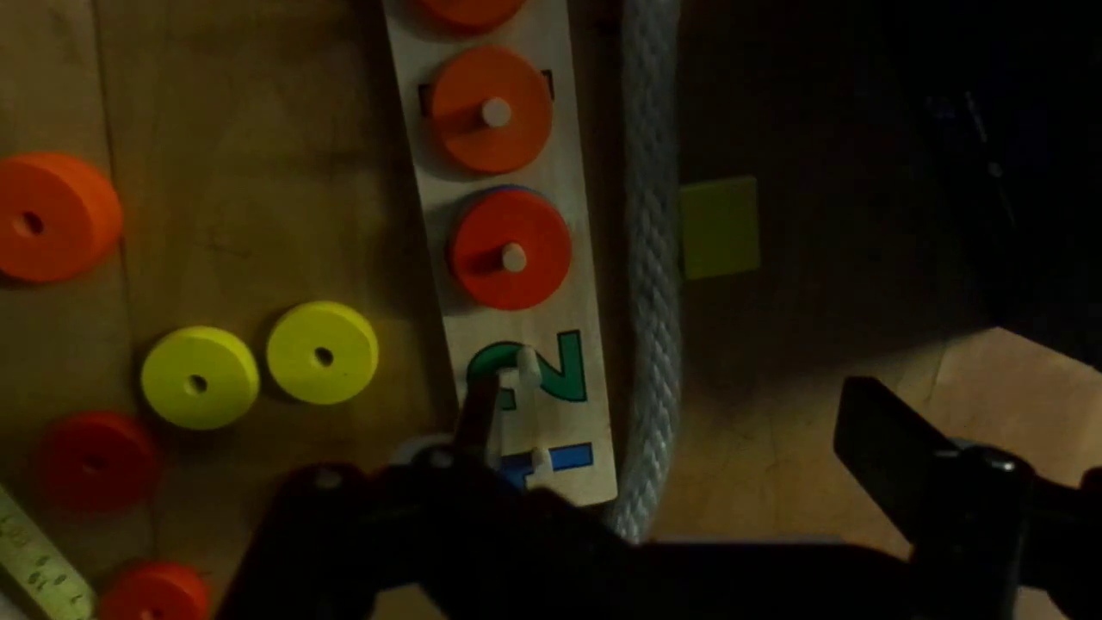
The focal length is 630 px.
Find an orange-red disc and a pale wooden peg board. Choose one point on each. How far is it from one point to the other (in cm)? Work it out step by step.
Orange-red disc: at (510, 220), depth ≈ 18.7 cm
Pale wooden peg board: at (534, 35), depth ≈ 18.7 cm
Gap in the image plane ≈ 5.5 cm
Depth gap = 18.7 - 18.7 = 0.0 cm
Distance = √(gap in the image plane² + depth gap²) = √(5.5² + 0.0²) = 5.5 cm
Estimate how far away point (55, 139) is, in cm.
19.1
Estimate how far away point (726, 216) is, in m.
0.213
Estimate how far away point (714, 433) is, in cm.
25.3
